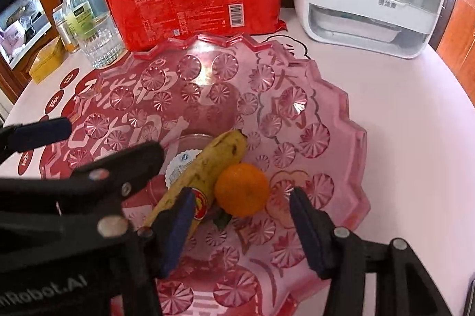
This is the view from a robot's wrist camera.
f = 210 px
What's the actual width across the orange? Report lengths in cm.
Approximately 3.9 centimeters.

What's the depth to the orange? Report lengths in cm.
Approximately 14.4 centimeters.

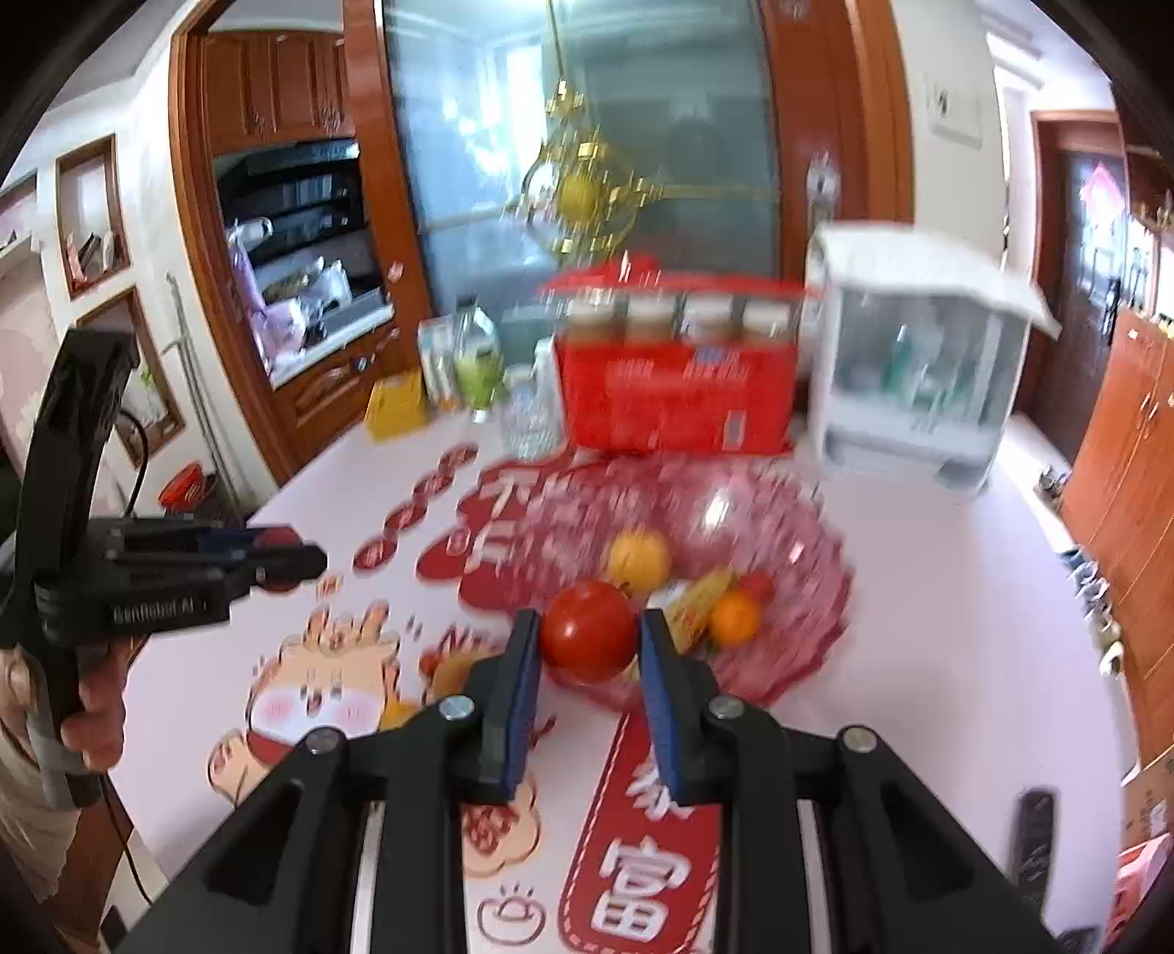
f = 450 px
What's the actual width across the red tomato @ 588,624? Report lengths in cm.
Approximately 2.6 centimeters.

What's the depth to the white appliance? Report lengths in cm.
Approximately 35.3 centimeters.

